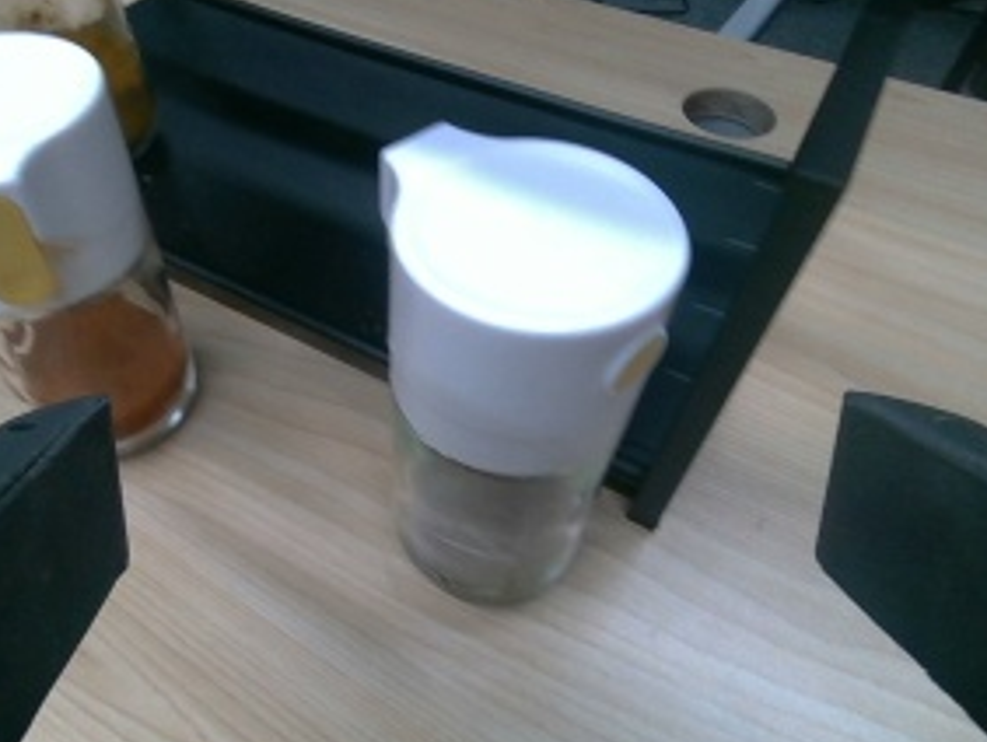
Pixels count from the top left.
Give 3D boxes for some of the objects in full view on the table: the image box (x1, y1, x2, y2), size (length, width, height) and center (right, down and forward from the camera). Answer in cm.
white lidded glass jar: [382, 122, 690, 602], [6.0, 5.5, 13.1], [0.0, 1.3, 20.3] cm

